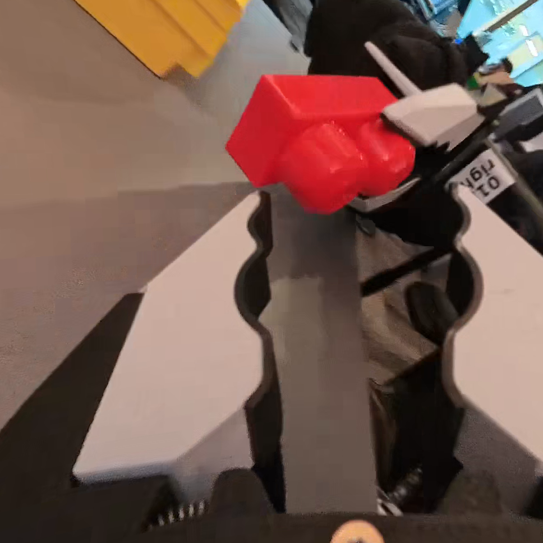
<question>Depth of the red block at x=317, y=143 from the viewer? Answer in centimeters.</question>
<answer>around 13.8cm</answer>
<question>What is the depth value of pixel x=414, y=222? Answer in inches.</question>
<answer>around 16.1in</answer>
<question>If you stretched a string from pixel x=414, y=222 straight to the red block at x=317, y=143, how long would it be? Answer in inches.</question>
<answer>around 11.8in</answer>
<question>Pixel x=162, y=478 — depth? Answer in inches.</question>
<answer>around 2.6in</answer>
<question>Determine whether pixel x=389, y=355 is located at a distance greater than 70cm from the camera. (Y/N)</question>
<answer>Y</answer>
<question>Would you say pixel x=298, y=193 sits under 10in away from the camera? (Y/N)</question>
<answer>Y</answer>
